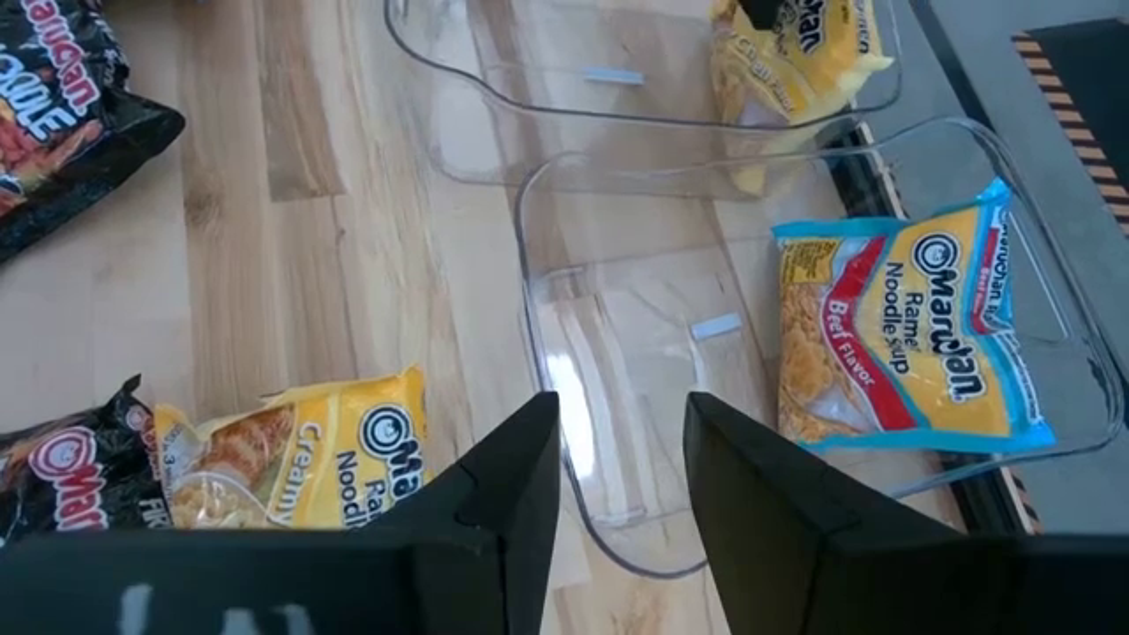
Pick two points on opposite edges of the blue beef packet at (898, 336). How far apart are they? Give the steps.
Actual size ≈ 12.7 cm
Edges: (877, 219), (919, 446)
Size in pixels = √((919 - 877)² + (446 - 219)²) = 231 px
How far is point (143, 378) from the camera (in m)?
0.28
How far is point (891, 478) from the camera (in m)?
0.34
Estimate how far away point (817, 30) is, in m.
0.33
